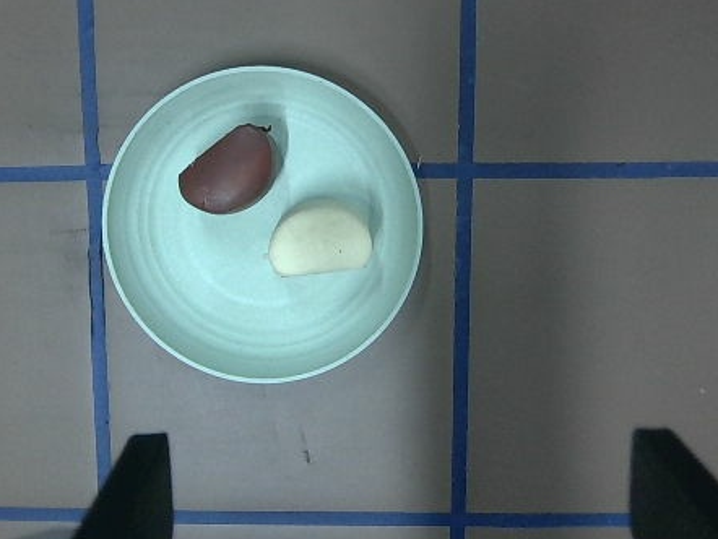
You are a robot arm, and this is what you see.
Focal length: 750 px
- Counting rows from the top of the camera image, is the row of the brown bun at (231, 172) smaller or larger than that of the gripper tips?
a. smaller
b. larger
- a
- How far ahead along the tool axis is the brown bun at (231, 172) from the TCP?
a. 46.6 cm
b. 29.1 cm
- b
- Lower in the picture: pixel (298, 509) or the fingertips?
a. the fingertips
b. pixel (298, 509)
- b
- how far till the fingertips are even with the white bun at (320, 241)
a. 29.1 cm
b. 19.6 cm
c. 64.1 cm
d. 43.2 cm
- a
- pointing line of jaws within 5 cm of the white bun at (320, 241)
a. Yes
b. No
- a
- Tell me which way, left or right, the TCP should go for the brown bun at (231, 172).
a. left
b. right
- a
